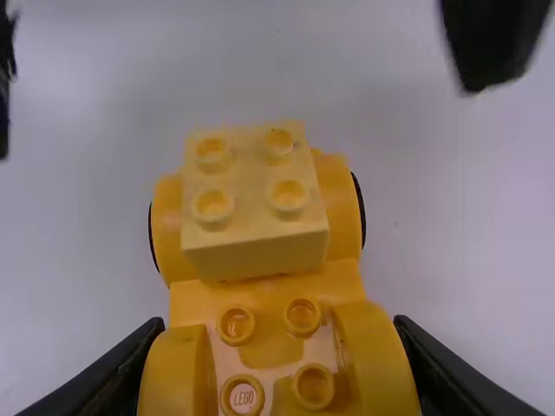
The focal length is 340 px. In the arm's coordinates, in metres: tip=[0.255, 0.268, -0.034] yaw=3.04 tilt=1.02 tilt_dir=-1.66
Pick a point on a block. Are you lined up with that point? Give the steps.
Block: pixel (255, 221)
Where the gripper would land if lowered straight down: (280, 336)
Offset right in the picture ≈ -0.005 m
Offset up in the picture ≈ 0.019 m
Picture right, in the arm's axes = (cos(yaw), sin(yaw)) = (cos(3.04), sin(3.04)) = (-0.995, 0.101)
Picture up, in the arm's axes = (-sin(yaw), cos(yaw)) = (-0.101, -0.995)
Move = offset right · picture right + offset up · picture up = -0.005 · (-0.995, 0.101) + 0.019 · (-0.101, -0.995) = (0.003, -0.019) m
Target = tip + move = (0.255, 0.268) + (0.003, -0.019) = (0.258, 0.249) m
Length of the move = √(0.003² + (-0.019)²) = 0.019 m
Lined up (within 0.02 m)? 0.019 < 0.02, so yes
